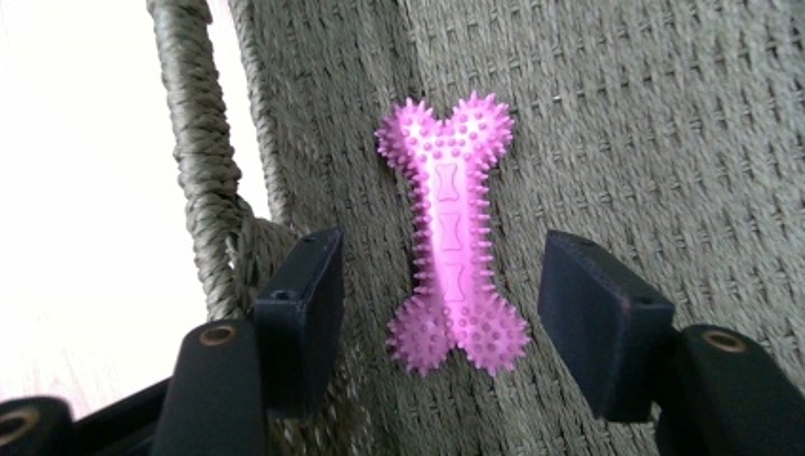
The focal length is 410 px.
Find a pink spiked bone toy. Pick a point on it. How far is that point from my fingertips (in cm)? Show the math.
Where the fingertips would meet: at (434, 259), depth ≈ 11.2 cm
Pink spiked bone toy: at (445, 152), depth ≈ 17.0 cm
Ahead = object depth - fingertip depth = 17.0 - 11.2 = 5.8 cm
Right of the fingertips ≈ 0.9 cm
Down from the fingertips ≈ -4.0 cm
Straight-line distance = sqrt(ahead^2 + right^2 + down^2) = sqrt(5.8^2 + 0.9^2 + (-4.0)^2) = 7.1 cm
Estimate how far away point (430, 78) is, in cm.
20.0
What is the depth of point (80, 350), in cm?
22.1
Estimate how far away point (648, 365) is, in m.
0.07
